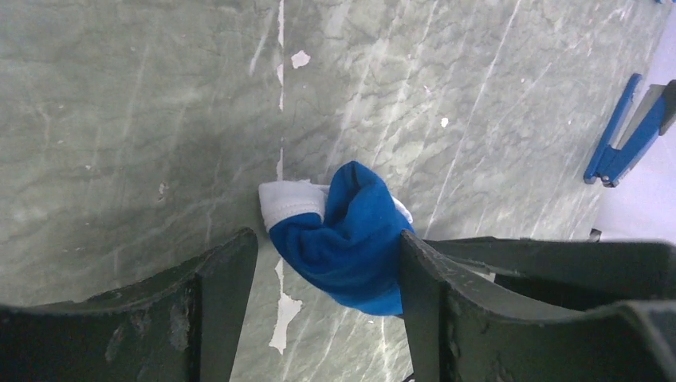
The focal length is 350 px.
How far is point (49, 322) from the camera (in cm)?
4.4
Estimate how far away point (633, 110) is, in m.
0.451
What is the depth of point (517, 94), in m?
0.264
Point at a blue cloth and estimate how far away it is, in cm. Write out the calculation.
Pixel: (339, 250)
Edges: (317, 287), (401, 214)
Apparent size = √((401 - 317)² + (287 - 214)²) = 111 px
Physical size ≈ 4.6 cm
Depth = focal length · physical size / apparent size = 350 · 4.6 / 111 = 14.5 cm
